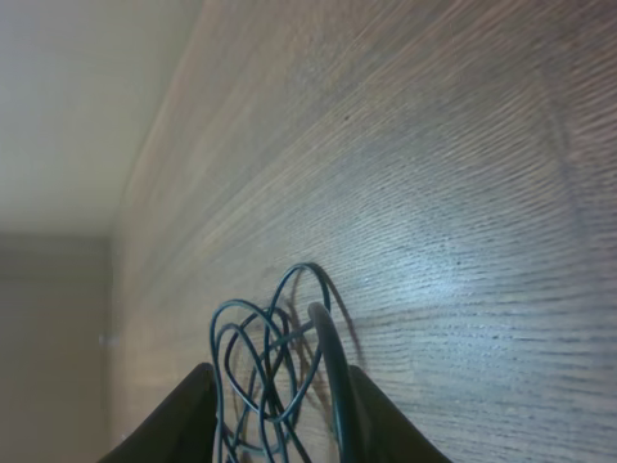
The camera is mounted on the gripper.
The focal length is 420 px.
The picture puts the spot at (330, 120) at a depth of 23 cm.
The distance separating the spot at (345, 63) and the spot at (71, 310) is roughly 103 cm.
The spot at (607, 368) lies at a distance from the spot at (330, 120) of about 17 cm.
